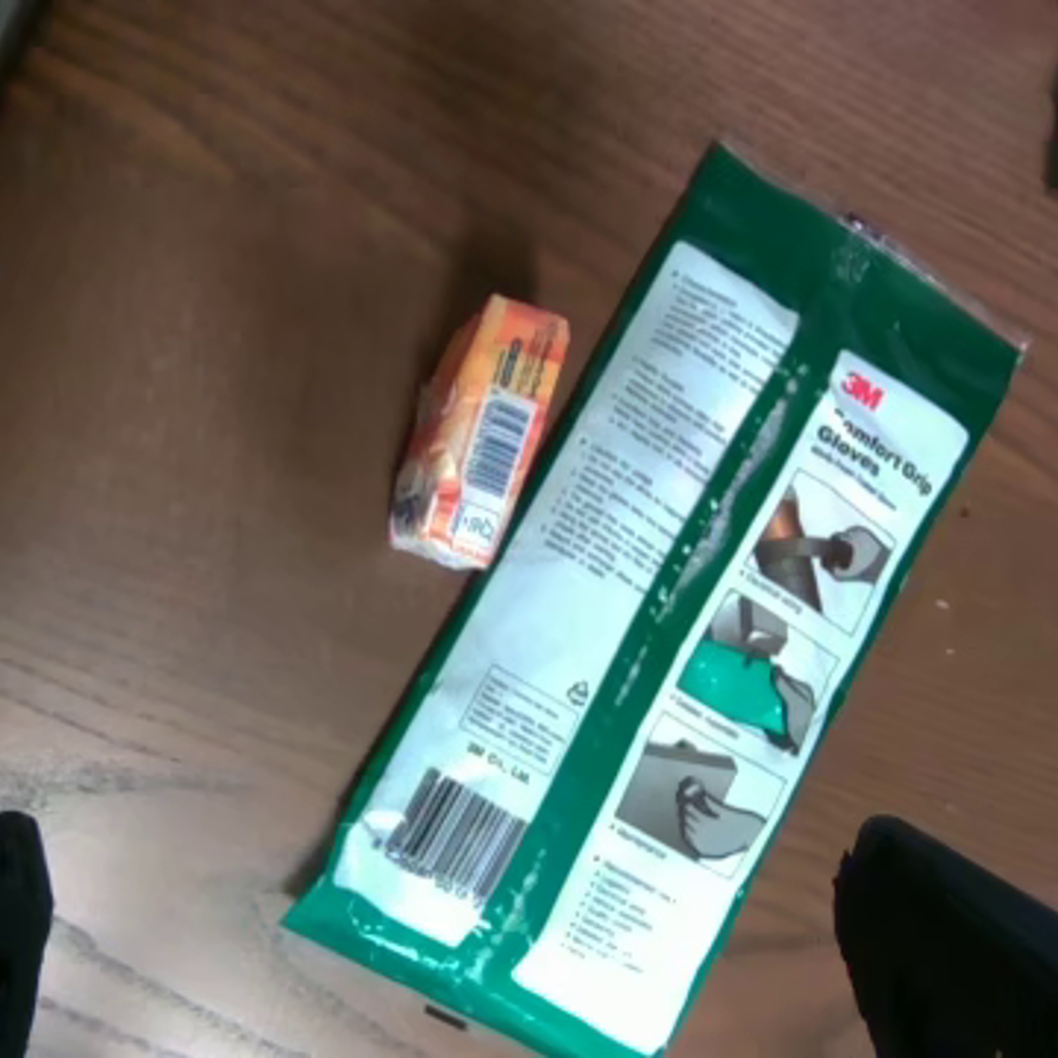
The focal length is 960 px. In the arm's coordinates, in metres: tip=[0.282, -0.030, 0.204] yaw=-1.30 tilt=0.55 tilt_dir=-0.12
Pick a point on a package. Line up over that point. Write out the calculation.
Package: at (583, 777)
Going straight down, the gripper lands at: (275, 661)
Error right in the picture ≈ 0.098 m
Error up in the picture ≈ -0.036 m
Picture right, in the arm's axes = (cos(yaw), sin(yaw)) = (cos(-1.30), sin(-1.30)) = (0.267, -0.964)
Picture up, in the arm's axes = (-sin(yaw), cos(yaw)) = (0.964, 0.267)
Move = error right × picture right + error up × picture up = 0.098 × (0.267, -0.964) + (-0.036) × (0.964, 0.267) = (-0.009, -0.104) m
New position = tip + move = (0.282, -0.030) + (-0.009, -0.104) = (0.273, -0.134) m
Length of the move = √((-0.009)² + (-0.104)²) = 0.104 m
Lined up before moving (within 0.02 m)? 0.104 ≥ 0.02, so no
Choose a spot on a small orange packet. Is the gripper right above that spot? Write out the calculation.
Small orange packet: at (483, 407)
Going straight down, the gripper lands at: (275, 661)
Error right in the picture ≈ 0.052 m
Error up in the picture ≈ 0.076 m
Picture right, in the arm's axes = (cos(yaw), sin(yaw)) = (cos(-1.30), sin(-1.30)) = (0.267, -0.964)
Picture up, in the arm's axes = (-sin(yaw), cos(yaw)) = (0.964, 0.267)
Move = error right × picture right + error up × picture up = 0.052 × (0.267, -0.964) + 0.076 × (0.964, 0.267) = (0.087, -0.030) m
New position = tip + move = (0.282, -0.030) + (0.087, -0.030) = (0.369, -0.060) m
Length of the move = √(0.087² + (-0.030)²) = 0.092 m
Lined up (within 0.02 m)? 0.092 ≥ 0.02, so no
